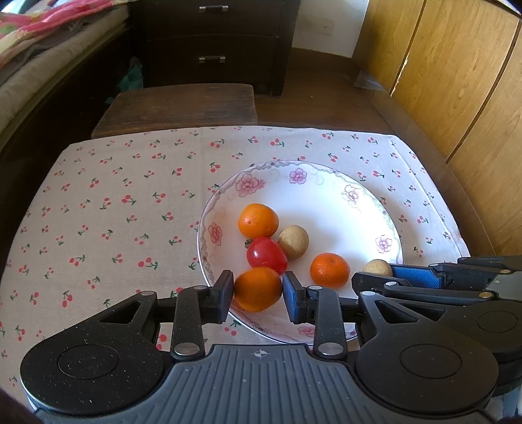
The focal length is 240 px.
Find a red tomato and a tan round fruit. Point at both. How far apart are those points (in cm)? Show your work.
Red tomato: at (266, 255), depth ≈ 19.4 cm
Tan round fruit: at (294, 242), depth ≈ 21.0 cm
Difference across the image ≈ 2.6 cm
Depth difference = 21.0 − 19.4 = 1.6 cm
Straight-line distance = √(difference across the image² + depth difference²) = √(2.6² + 1.6²) = 3.1 cm
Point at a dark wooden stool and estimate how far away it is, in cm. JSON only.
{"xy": [176, 108], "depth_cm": 36.6}
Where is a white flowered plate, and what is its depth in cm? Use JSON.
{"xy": [326, 196], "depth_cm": 26.2}
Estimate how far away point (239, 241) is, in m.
0.23
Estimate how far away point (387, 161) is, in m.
0.33
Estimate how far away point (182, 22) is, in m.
0.59
